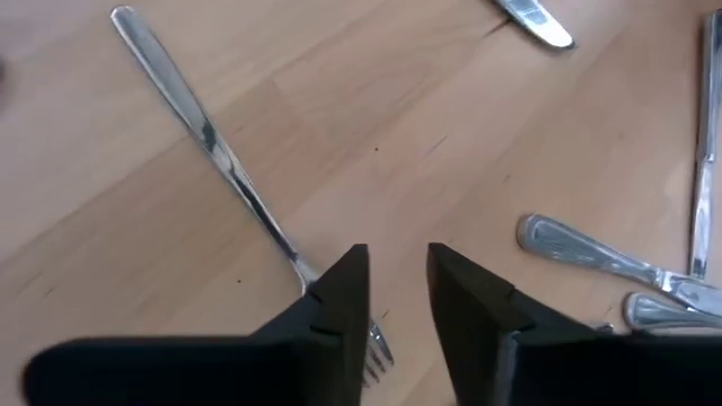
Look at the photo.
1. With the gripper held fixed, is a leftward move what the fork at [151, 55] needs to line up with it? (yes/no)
No.
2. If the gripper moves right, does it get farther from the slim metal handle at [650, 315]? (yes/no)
No.
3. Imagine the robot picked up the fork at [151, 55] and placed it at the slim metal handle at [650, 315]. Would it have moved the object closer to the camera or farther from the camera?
Farther.
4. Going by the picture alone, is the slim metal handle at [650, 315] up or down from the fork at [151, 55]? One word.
Down.
